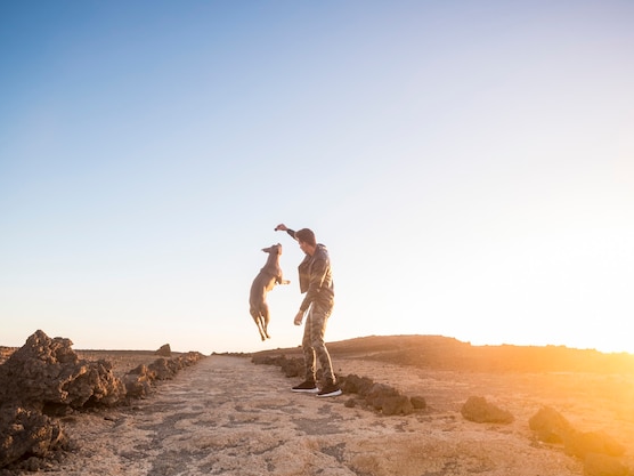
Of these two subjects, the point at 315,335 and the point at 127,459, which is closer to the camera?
the point at 127,459

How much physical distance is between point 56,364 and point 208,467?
2745mm

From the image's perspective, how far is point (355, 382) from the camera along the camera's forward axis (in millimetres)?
7292

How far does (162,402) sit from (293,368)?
4607 mm

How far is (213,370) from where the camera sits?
1296 cm

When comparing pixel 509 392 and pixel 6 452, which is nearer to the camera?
pixel 6 452

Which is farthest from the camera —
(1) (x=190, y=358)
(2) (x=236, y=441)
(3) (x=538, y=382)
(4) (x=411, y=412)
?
(1) (x=190, y=358)

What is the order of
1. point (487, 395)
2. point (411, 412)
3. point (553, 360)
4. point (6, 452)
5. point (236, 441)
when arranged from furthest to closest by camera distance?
point (553, 360) > point (487, 395) > point (411, 412) > point (236, 441) > point (6, 452)

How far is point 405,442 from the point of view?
3.96 m

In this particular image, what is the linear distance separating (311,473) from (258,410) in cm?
242

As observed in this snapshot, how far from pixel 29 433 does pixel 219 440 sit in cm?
145

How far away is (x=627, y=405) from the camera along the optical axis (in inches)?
231

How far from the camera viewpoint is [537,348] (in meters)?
17.1

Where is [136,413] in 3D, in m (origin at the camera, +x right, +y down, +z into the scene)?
(-2.09, 2.04, 5.51)

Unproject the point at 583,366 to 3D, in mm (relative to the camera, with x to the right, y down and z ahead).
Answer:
(6682, 3246, 11878)

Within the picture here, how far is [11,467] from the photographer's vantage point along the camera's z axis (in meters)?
3.38

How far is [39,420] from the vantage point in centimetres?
376

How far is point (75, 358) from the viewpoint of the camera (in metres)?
5.58

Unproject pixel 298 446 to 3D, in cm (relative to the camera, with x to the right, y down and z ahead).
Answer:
(-16, 173, 392)

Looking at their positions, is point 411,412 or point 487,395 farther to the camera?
point 487,395

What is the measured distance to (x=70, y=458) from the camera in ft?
12.0

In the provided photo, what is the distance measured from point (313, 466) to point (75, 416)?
9.74 feet

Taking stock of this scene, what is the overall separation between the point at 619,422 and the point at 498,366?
694 centimetres
